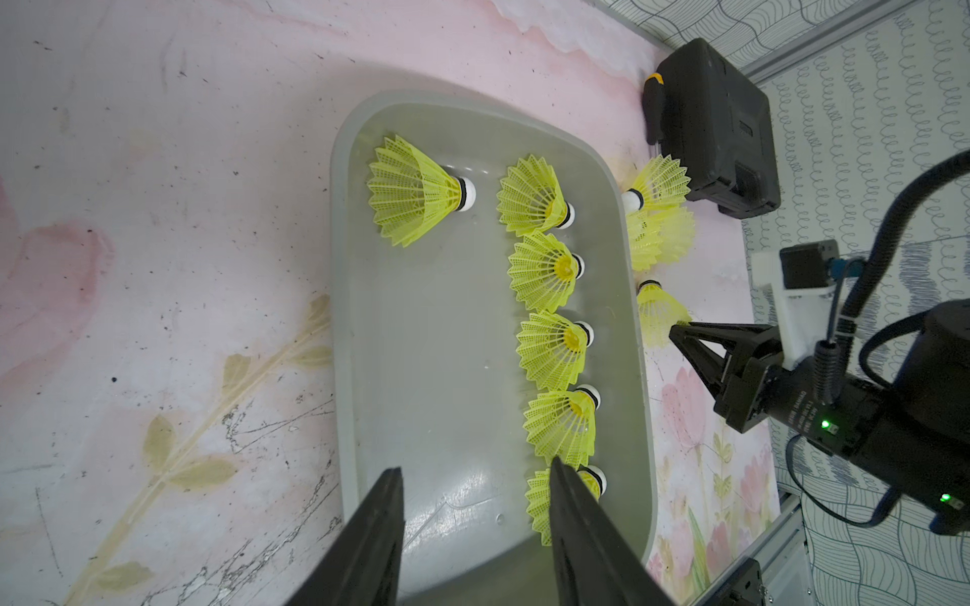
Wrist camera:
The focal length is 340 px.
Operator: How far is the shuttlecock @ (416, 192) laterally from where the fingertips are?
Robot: Roughly 4.1cm to the left.
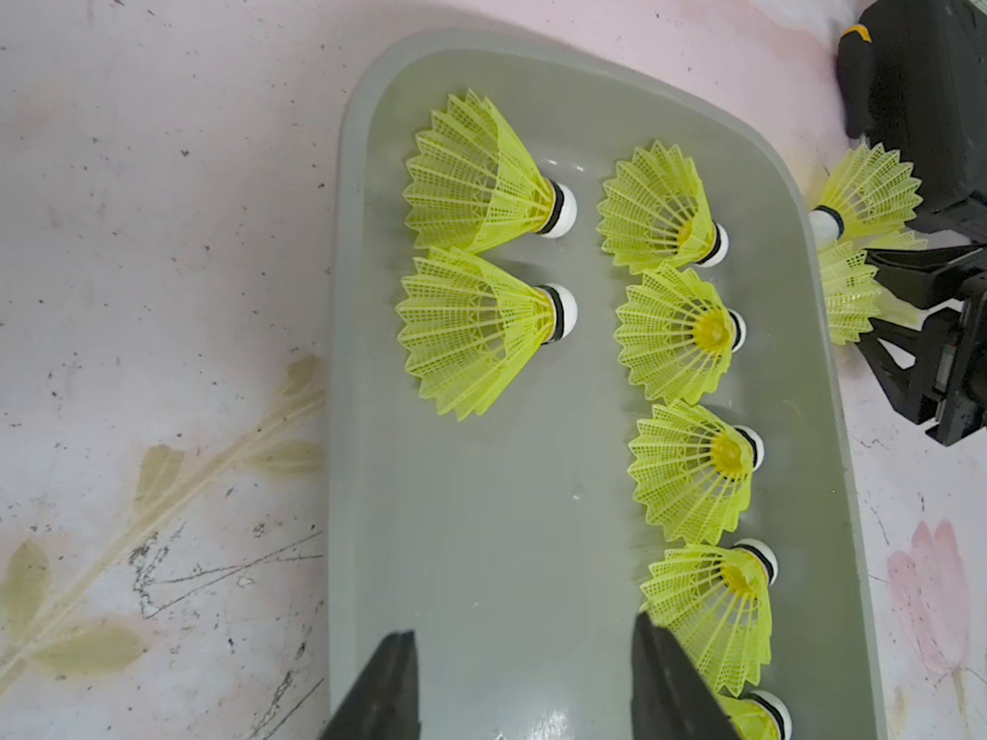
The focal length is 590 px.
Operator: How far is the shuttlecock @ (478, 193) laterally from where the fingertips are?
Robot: Roughly 1.9cm to the left.
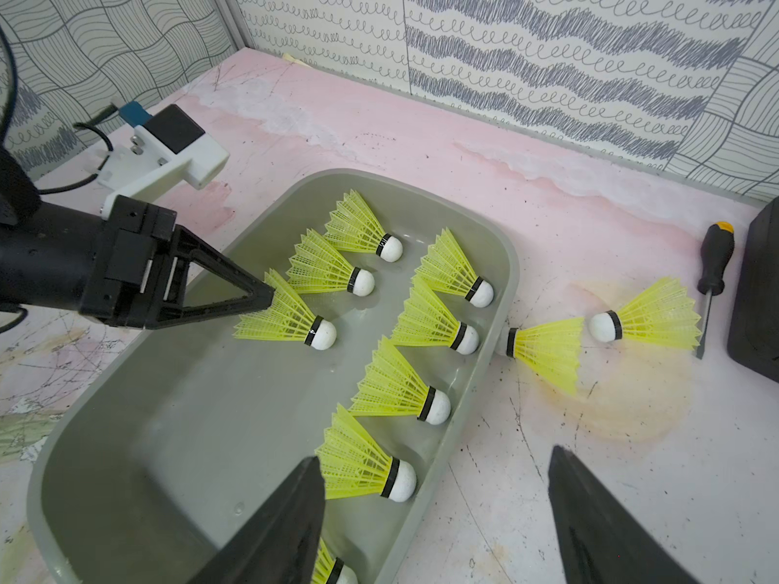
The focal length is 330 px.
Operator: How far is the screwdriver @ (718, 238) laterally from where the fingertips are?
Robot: Roughly 29.9cm to the right.
